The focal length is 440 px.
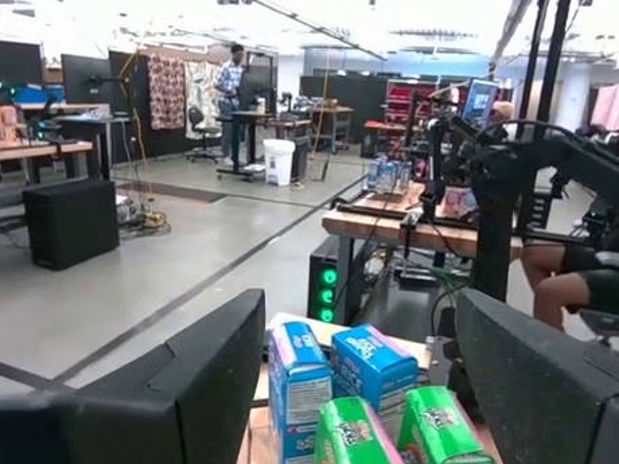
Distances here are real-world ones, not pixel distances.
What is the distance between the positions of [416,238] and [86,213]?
241.0 centimetres

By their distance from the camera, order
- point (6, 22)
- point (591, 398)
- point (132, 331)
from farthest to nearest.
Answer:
point (6, 22)
point (132, 331)
point (591, 398)

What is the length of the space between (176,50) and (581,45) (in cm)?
453.2

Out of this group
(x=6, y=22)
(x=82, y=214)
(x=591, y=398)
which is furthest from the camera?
(x=6, y=22)

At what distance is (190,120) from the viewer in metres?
5.40

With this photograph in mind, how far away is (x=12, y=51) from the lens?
385.9cm

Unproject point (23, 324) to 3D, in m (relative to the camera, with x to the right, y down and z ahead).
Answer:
(-1.514, 0.492, 2.349)

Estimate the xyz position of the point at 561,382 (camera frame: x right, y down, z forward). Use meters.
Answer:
(0.039, 0.023, 0.065)

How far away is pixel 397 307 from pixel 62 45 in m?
4.65

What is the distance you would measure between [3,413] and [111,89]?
4.22m

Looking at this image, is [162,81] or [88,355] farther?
[162,81]

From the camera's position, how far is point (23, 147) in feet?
9.64

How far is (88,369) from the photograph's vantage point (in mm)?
2040

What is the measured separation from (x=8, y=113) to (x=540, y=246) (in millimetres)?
3229

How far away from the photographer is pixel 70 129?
3428 millimetres

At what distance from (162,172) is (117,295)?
10.750 feet

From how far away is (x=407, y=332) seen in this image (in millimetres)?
2271

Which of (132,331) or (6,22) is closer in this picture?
(132,331)

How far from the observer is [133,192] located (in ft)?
14.68

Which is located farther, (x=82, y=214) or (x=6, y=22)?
(x=6, y=22)

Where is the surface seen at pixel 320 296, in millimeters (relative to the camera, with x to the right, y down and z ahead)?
(62, 340, 2297)

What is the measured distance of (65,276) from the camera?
9.602ft

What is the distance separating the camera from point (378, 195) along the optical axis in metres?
2.03
